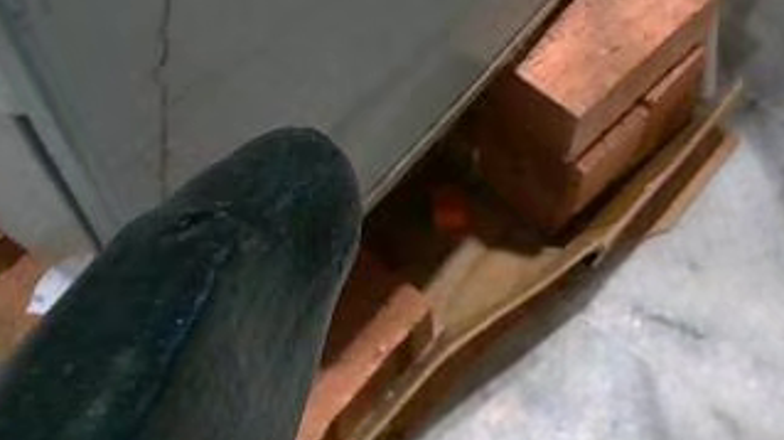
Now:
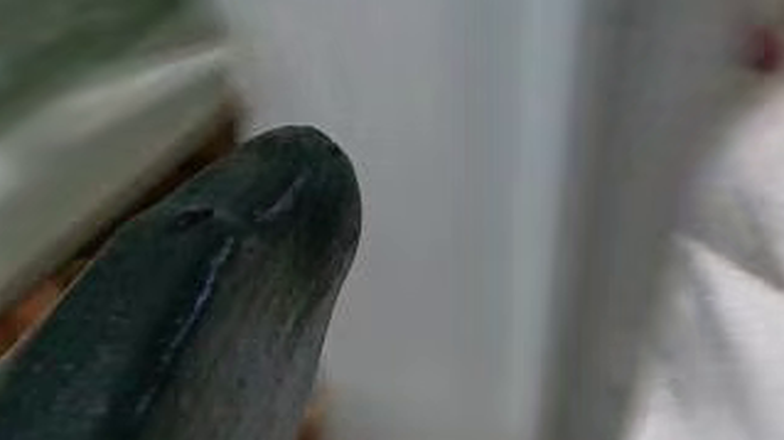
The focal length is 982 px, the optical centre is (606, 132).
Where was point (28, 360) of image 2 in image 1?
on the gripper
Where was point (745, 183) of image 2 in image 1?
out of view
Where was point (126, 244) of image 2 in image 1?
on the gripper
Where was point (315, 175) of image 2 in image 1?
on the gripper
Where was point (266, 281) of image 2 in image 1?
on the gripper
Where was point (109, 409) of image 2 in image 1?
on the gripper
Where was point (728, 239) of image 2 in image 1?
out of view
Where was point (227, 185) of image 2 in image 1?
on the gripper
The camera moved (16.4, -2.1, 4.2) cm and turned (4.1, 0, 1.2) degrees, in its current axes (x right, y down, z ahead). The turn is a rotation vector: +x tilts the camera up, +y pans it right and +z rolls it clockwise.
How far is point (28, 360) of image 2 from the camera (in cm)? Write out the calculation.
Same point in image 1: it moves with the camera, so can't triangulate
Estimated depth ≈ 6.2 cm
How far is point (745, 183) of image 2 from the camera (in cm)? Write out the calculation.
Same point in image 1: out of view, so can't triangulate
Estimated depth ≈ 102.4 cm
